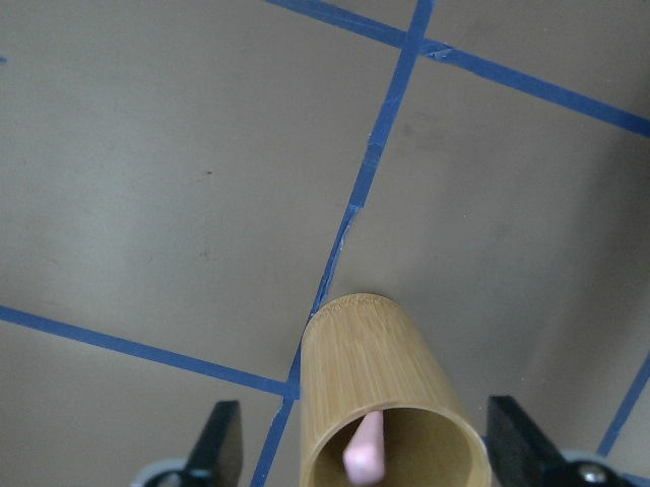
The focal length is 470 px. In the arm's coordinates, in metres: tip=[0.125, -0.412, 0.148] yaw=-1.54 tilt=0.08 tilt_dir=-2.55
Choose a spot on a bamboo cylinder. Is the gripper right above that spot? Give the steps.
Bamboo cylinder: pixel (369, 360)
Where the gripper would land: (335, 289)
Offset right in the picture ≈ 0.011 m
Offset up in the picture ≈ -0.010 m
Picture right, in the arm's axes = (cos(yaw), sin(yaw)) = (cos(-1.54), sin(-1.54)) = (0.031, -1.000)
Picture up, in the arm's axes = (-sin(yaw), cos(yaw)) = (1.000, 0.031)
Move = offset right * picture right + offset up * picture up = 0.011 * (0.031, -1.000) + (-0.010) * (1.000, 0.031) = (-0.010, -0.011) m
Target = tip + move = (0.125, -0.412) + (-0.010, -0.011) = (0.115, -0.423) m
Distance to move = sqrt((-0.010)^2 + (-0.011)^2) = 0.015 m
Lined up (within 0.02 m)? 0.015 < 0.02, so yes
